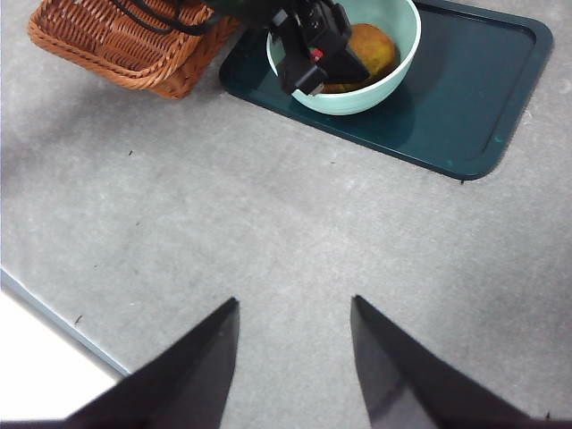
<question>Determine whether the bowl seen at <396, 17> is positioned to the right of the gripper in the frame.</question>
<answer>Yes</answer>
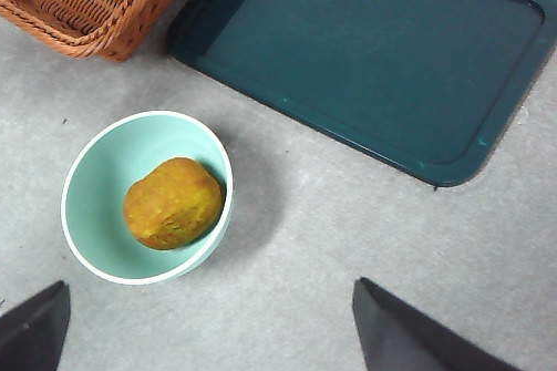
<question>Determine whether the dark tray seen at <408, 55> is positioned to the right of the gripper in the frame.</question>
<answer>Yes</answer>
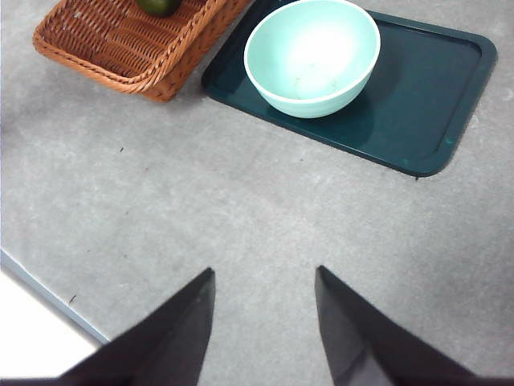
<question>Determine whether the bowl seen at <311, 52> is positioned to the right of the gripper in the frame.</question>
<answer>Yes</answer>
